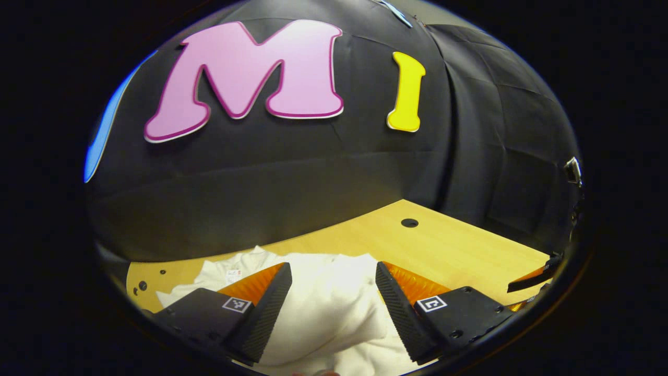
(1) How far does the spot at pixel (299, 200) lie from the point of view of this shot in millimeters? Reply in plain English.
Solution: I'd estimate 338 mm.
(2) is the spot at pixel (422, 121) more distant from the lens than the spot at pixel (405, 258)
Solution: yes
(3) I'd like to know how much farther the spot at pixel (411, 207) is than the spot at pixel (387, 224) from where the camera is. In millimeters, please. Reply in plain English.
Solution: That's about 86 mm.
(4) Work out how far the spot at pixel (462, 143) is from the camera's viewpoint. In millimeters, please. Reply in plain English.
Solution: Looks like 502 mm.
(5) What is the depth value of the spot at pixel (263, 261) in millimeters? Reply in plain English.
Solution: Maybe 319 mm.
